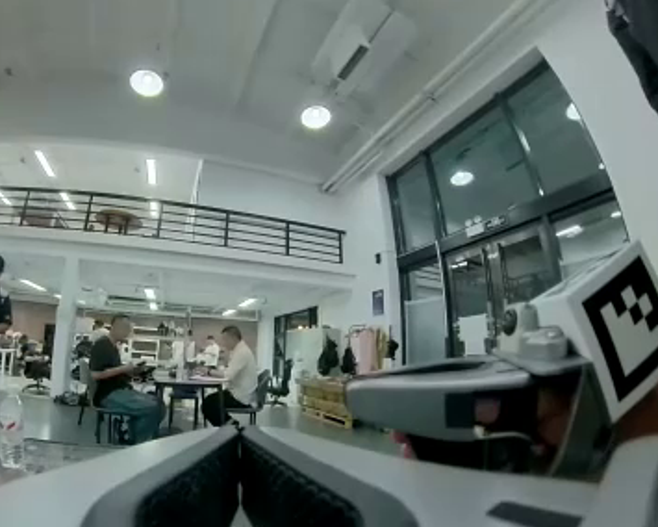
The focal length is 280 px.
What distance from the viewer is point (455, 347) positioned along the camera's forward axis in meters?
3.982

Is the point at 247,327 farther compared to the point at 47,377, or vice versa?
the point at 247,327

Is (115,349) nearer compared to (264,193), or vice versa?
(115,349)

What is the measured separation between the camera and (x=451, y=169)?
4654mm

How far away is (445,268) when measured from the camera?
4361 millimetres

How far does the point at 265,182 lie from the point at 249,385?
4358mm

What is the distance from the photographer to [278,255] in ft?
16.154

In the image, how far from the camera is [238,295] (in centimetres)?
590.8

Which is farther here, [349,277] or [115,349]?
[349,277]

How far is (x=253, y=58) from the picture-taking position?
13.150 ft

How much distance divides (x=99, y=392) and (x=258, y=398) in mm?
1495

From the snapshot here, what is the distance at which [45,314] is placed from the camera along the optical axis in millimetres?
4332

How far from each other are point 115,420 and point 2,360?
5.008 metres

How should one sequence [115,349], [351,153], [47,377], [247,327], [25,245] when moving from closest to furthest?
[115,349] → [25,245] → [47,377] → [351,153] → [247,327]

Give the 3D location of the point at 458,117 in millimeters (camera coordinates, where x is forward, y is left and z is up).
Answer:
(4174, -2045, 2162)

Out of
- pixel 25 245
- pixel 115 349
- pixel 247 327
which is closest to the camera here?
pixel 115 349

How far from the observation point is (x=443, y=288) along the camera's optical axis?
13.941 feet

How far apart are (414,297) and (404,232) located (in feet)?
3.880

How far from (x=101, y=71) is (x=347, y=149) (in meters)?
5.027

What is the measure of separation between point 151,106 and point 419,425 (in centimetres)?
595.7

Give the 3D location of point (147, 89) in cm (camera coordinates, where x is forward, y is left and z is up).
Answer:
(323.2, 243.2, 269.1)

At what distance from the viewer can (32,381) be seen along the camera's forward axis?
304.9 cm

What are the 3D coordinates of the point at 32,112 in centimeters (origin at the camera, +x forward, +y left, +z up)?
(293.6, 499.8, 308.5)
